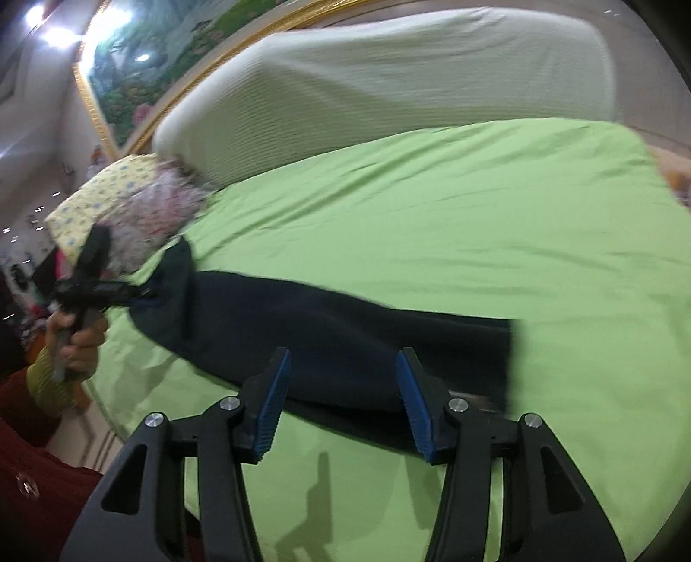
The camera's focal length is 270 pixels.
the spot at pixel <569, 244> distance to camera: 0.182 m
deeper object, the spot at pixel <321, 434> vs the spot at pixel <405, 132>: the spot at pixel <405, 132>
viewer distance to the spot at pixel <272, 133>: 0.587 m
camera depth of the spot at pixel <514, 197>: 0.253 m
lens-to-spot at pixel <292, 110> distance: 0.526 m
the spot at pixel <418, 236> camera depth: 0.270 m
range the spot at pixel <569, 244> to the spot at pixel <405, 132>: 0.406 m
